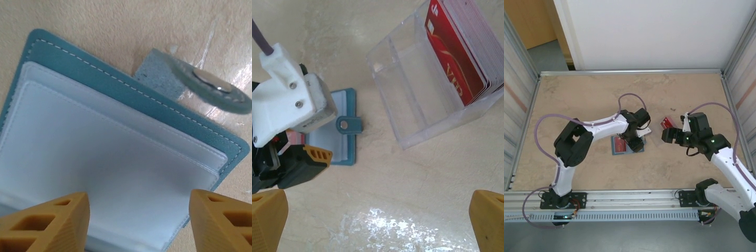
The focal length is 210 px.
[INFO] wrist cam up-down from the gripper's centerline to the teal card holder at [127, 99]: Up 4.3 centimeters.
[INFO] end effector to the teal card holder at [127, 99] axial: 1.3 centimeters.
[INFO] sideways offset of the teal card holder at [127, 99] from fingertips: Left 0.4 centimeters.
